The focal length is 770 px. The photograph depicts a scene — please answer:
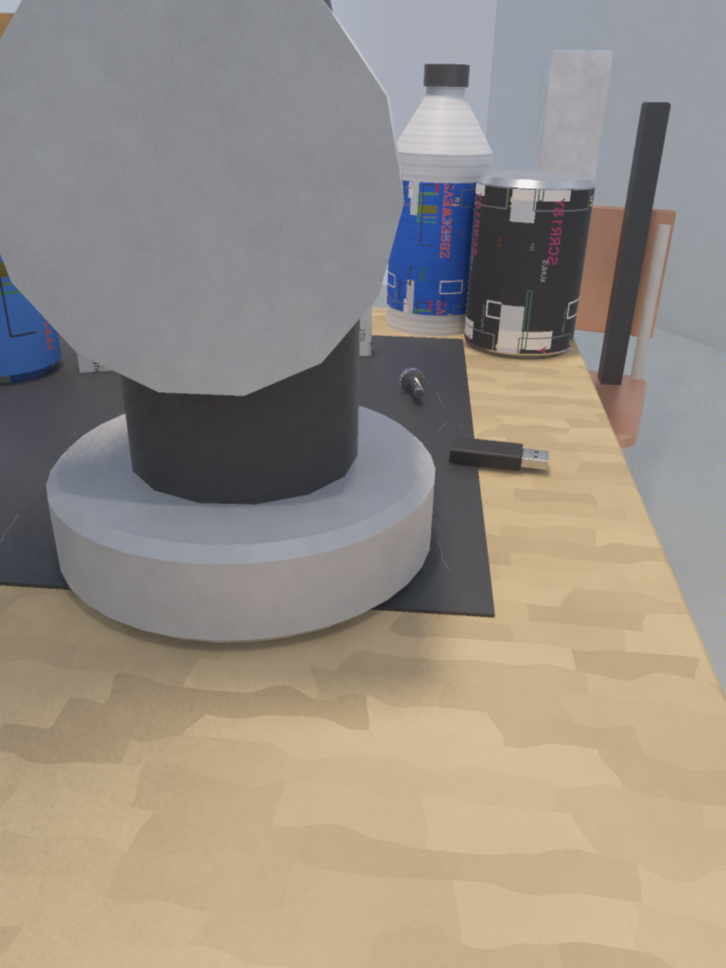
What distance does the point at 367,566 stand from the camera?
0.239 meters

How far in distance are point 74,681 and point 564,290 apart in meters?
0.385

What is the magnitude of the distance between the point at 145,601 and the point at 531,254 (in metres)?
0.345

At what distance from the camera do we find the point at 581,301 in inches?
73.35

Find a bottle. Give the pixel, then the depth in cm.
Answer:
[437,208], 51.5 cm

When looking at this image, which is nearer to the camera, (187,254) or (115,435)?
(187,254)

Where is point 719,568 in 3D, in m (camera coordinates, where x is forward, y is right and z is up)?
(1.979, 0.914, -0.217)

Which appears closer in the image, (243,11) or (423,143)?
(243,11)

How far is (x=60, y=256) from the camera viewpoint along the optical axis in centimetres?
19.5

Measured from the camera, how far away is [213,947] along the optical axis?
154mm

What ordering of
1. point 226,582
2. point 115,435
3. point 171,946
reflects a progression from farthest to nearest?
point 115,435 > point 226,582 > point 171,946

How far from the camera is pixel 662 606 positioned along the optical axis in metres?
0.262

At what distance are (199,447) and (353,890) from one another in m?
0.130

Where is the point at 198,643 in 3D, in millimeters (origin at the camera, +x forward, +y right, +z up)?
(239, -51, -49)

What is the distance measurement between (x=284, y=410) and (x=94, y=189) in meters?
0.080

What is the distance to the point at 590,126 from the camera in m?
2.091

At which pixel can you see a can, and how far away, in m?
(527, 262), 0.477 m

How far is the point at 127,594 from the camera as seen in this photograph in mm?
232

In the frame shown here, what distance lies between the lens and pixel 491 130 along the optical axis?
5.171 meters
